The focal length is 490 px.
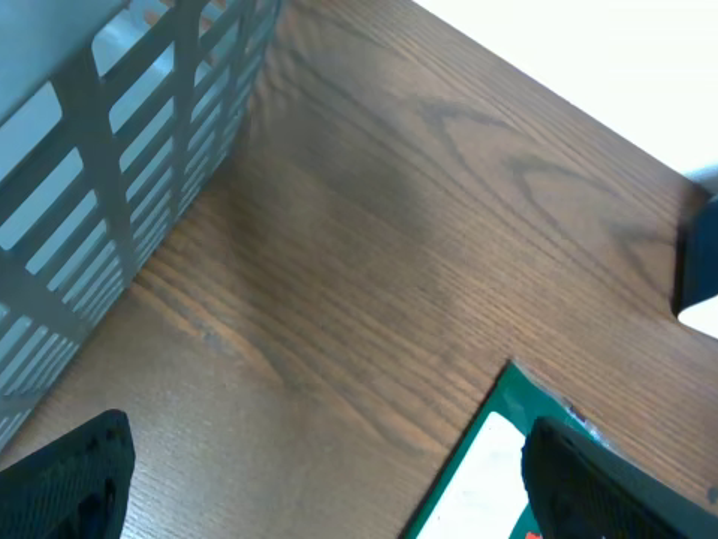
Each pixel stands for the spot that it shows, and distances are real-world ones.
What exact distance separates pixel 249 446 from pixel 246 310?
0.09 meters

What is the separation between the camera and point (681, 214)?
1.562ft

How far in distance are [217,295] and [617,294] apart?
330 millimetres

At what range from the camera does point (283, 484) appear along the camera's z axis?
0.978 feet

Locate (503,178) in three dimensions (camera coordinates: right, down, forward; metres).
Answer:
(0.121, -0.077, 0.421)

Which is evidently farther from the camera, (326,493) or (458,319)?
(458,319)

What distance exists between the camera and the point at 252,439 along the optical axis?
29.9 cm

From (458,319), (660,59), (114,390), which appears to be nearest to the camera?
(114,390)

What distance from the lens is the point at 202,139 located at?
220 millimetres

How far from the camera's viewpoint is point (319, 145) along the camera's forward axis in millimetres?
373

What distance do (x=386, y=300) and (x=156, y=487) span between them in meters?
0.19

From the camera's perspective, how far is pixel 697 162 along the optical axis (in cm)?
47.1

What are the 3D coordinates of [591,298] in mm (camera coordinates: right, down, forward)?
(192, 24, 415)

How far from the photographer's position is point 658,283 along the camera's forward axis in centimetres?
44.3

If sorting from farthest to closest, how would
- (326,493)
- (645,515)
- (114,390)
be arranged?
(326,493), (114,390), (645,515)

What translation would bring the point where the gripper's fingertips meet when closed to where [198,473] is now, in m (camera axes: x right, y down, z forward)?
(-0.089, 0.089, 0.189)

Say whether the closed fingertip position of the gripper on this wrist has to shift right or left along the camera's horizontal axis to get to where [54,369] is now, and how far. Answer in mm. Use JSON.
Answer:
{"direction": "left", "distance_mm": 143}

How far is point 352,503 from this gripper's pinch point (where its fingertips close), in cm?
24.3

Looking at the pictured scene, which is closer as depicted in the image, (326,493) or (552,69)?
(326,493)

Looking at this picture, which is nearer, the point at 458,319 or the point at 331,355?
the point at 331,355

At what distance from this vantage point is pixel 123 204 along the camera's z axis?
16.5cm

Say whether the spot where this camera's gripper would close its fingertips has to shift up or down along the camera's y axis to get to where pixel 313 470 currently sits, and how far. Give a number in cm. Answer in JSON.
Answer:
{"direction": "down", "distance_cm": 9.4}

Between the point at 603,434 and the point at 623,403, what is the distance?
0.108ft

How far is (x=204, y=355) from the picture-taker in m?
0.30

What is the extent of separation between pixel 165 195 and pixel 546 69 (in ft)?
1.25

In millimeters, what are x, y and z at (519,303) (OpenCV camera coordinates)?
(125, 27, 392)

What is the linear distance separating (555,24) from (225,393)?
391 millimetres
